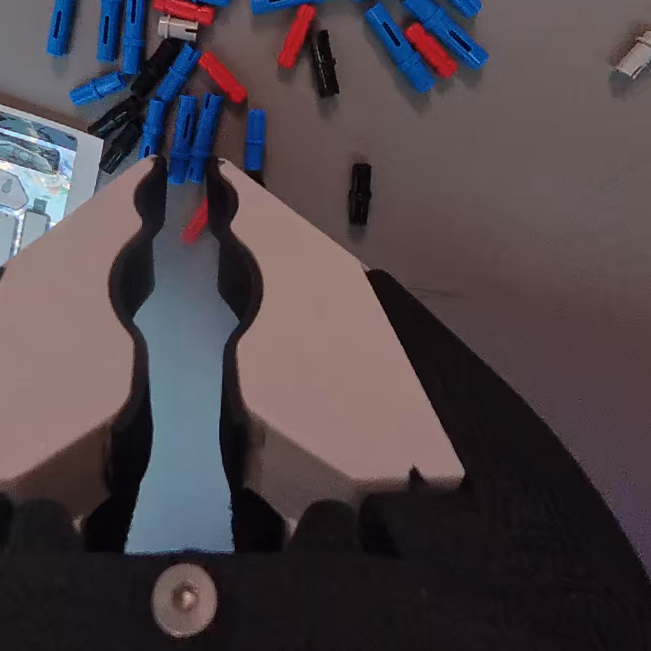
* **the surface at (106, 450) distance from lens:** 6.9 centimeters
* **camera depth of the surface at (55, 555):** 5.4 centimeters
* **d(the surface at (584, 150), the surface at (429, 122)):** 3.8 centimeters
* **farther object (the surface at (187, 379) | the surface at (424, 145)):** The surface at (187, 379)
* **the surface at (412, 207) observed depth:** 15.8 centimeters
* **direct distance the surface at (187, 379)–the surface at (106, 450):** 11.3 centimeters
